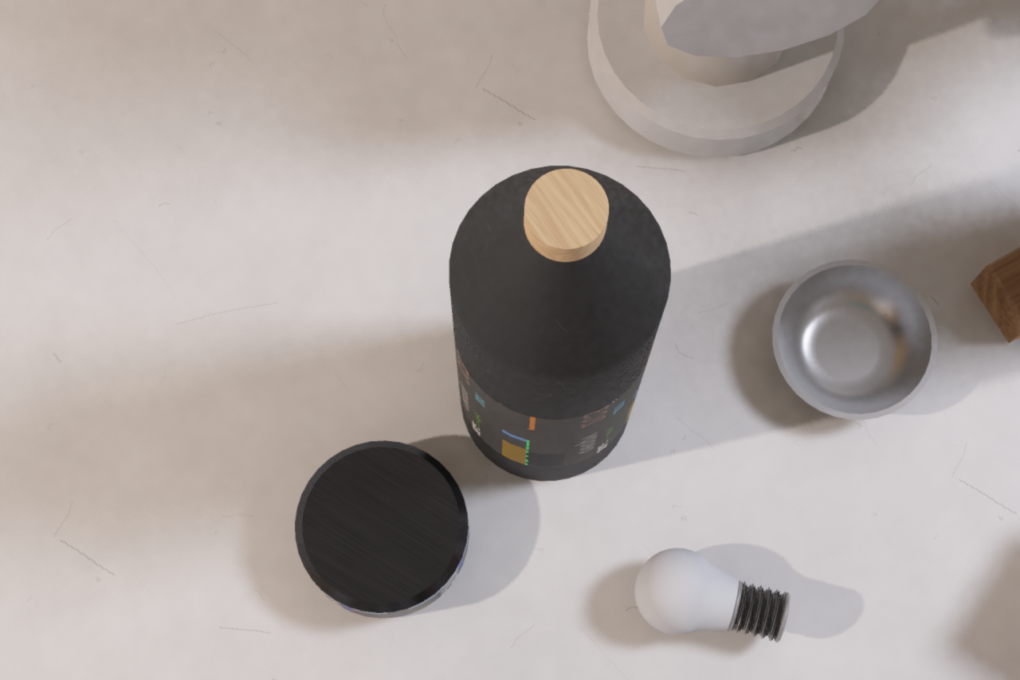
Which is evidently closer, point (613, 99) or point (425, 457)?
point (425, 457)

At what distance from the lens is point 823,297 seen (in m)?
0.971

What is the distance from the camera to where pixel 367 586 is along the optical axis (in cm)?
90.7

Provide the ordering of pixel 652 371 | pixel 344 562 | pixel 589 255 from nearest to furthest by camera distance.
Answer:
pixel 589 255, pixel 344 562, pixel 652 371

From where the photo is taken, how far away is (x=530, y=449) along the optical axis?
87.7 centimetres

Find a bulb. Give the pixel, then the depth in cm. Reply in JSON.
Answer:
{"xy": [705, 598], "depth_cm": 90.4}

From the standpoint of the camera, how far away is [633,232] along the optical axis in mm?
713

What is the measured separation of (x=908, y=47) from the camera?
39.95 inches

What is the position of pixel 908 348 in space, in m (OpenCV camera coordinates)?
(0.205, 0.004, 0.963)

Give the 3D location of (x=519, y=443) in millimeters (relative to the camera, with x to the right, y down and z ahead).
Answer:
(5, 48, 871)

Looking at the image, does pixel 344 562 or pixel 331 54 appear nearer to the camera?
pixel 344 562

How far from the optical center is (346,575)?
90.8 centimetres

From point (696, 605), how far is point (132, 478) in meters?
0.292

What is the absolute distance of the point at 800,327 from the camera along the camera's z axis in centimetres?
96.9

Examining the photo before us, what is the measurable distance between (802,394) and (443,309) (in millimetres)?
190

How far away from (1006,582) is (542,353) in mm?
347

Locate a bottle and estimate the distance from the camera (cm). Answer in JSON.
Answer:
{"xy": [555, 317], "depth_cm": 70.4}

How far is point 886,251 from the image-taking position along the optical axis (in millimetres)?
987

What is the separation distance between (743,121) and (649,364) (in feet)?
0.441
